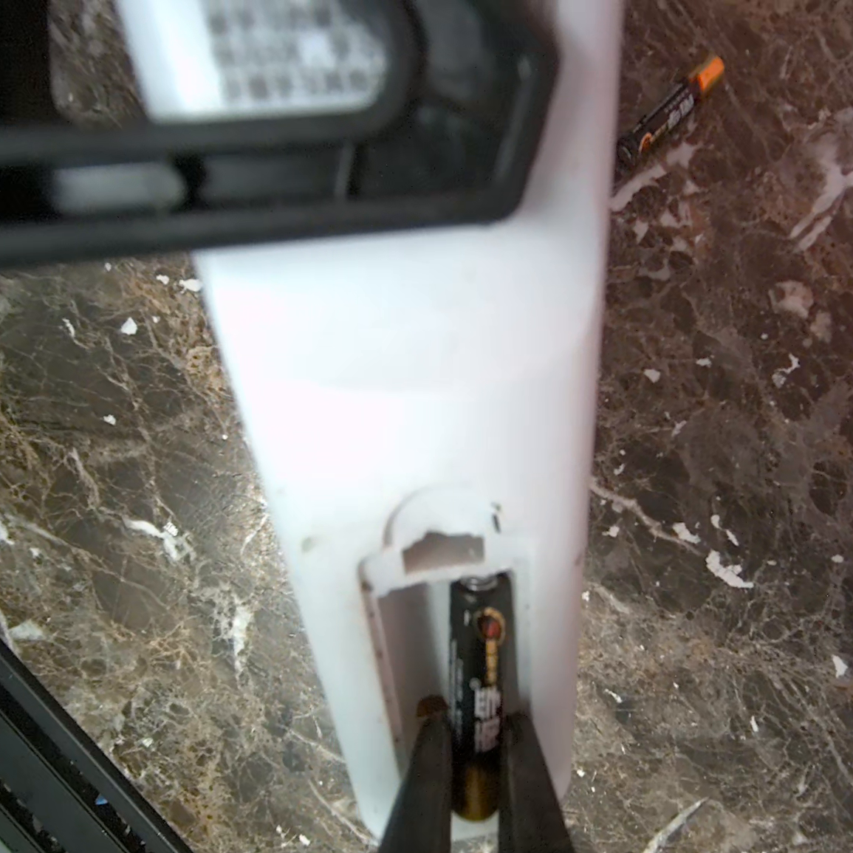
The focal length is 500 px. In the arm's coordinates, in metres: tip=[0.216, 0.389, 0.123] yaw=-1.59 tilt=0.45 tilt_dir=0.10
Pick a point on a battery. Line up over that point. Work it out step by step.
Battery: at (478, 666)
Where the gripper would land: (481, 584)
Offset right in the picture ~ 0.004 m
Offset up in the picture ~ 0.018 m, ignoring height (the point only appears below the landing spot because of the viewpoint)
Picture right, in the arm's axes = (cos(yaw), sin(yaw)) = (cos(-1.59), sin(-1.59)) = (-0.019, -1.000)
Picture up, in the arm's axes = (-sin(yaw), cos(yaw)) = (1.000, -0.019)
Move = offset right * picture right + offset up * picture up = 0.004 * (-0.019, -1.000) + 0.018 * (1.000, -0.019) = (0.018, -0.004) m
Target = tip + move = (0.216, 0.389) + (0.018, -0.004) = (0.234, 0.385) m
Distance to move = sqrt(0.018**2 + (-0.004)**2) = 0.018 m
Lined up before the move (within 0.02 m)? 0.018 < 0.02, so yes
